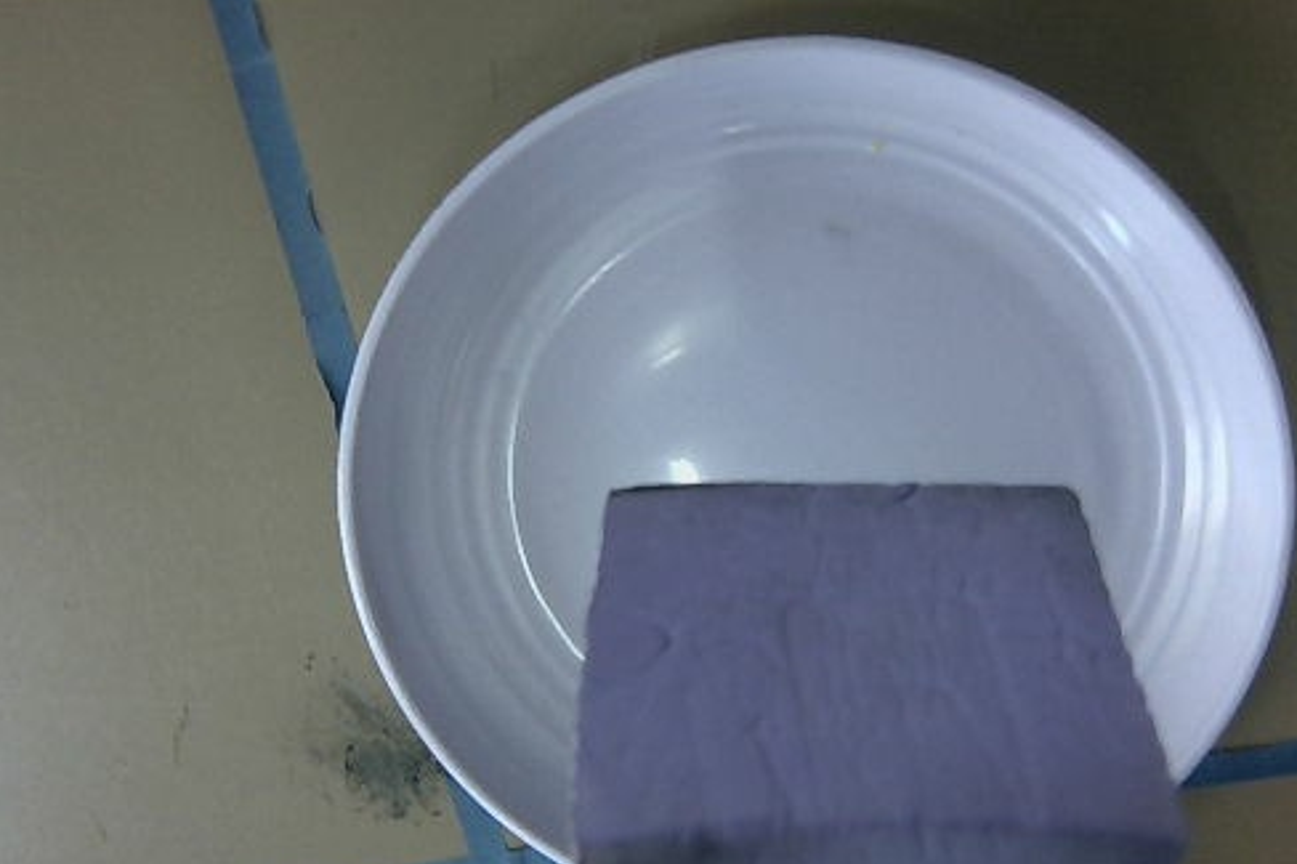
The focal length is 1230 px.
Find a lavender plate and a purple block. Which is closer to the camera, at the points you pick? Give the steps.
Lavender plate: at (429, 477), depth ~ 26.4 cm
Purple block: at (862, 716), depth ~ 12.6 cm
Compare the depths: 12.6 < 26.4
Closer to the camera: purple block
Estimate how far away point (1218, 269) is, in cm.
24.0
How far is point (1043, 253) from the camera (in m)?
0.26
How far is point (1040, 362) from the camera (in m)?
0.27
